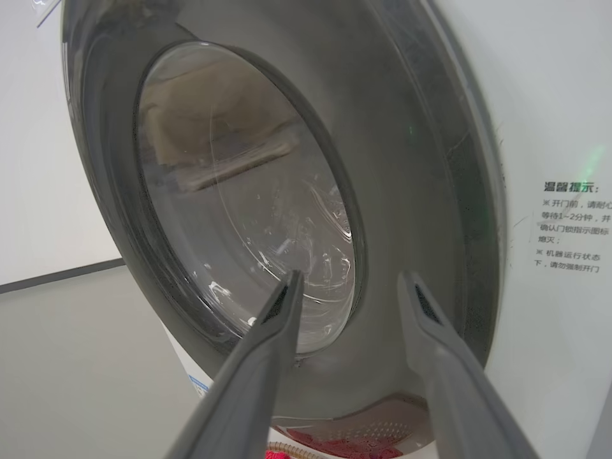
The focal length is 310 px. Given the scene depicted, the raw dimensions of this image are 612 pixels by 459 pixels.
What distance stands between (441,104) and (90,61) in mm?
315

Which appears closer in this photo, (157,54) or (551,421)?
(551,421)

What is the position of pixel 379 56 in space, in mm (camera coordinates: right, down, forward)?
(35, -81, 150)

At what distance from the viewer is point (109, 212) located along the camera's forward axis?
0.406m

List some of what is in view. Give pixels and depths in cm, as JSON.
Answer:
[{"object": "door", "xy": [417, 190], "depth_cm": 16.1}, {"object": "printed notice", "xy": [573, 227], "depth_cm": 14.8}]

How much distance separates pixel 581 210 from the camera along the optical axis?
144 mm

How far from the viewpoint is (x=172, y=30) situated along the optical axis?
0.803ft

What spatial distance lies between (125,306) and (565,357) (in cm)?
149.1

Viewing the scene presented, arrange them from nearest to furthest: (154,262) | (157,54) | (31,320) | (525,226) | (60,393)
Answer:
(525,226)
(157,54)
(154,262)
(60,393)
(31,320)

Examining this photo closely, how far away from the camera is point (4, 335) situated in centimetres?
132.1

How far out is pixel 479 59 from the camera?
0.507 ft

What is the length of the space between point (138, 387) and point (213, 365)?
2.020 ft

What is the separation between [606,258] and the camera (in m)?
0.143

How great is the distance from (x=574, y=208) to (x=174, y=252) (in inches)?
16.82

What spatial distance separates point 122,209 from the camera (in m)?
0.405

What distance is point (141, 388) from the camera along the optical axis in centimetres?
85.3

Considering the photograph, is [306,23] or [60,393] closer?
[306,23]

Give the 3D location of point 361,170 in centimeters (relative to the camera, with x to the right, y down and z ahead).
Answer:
(3.1, -3.3, 17.5)
